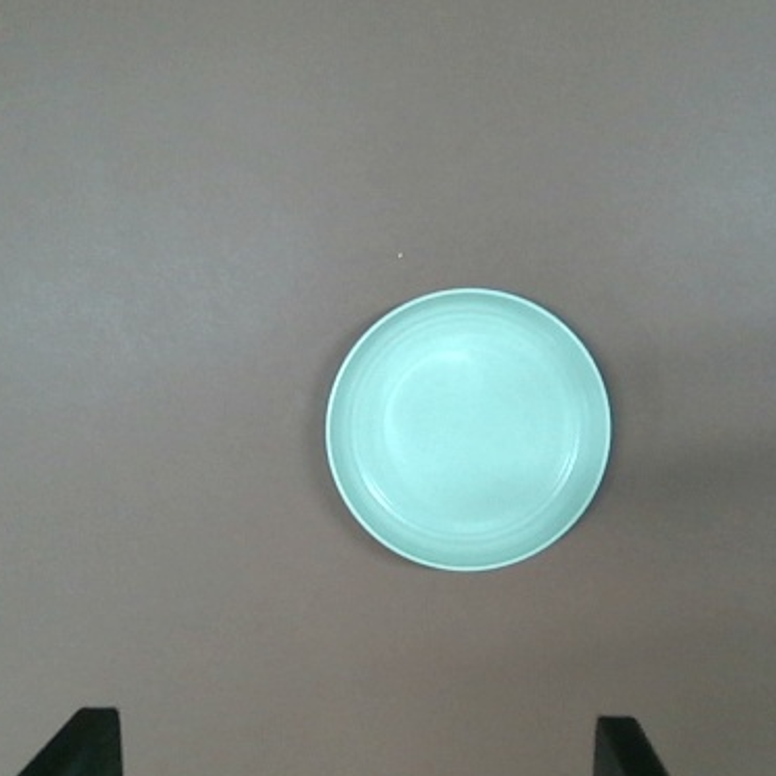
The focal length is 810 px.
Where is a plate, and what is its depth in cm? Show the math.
Pixel: (469, 405)
Edge pixels: (326, 429), (608, 429)
Size in the image = 608 − 326 = 282 px
Real size ≈ 18.2 cm
Depth = focal length × real size ÷ size in the image = 810 × 18.2 ÷ 282 = 52.3 cm
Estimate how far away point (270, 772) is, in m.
0.58
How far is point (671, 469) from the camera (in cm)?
53.3
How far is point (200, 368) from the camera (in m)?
0.54
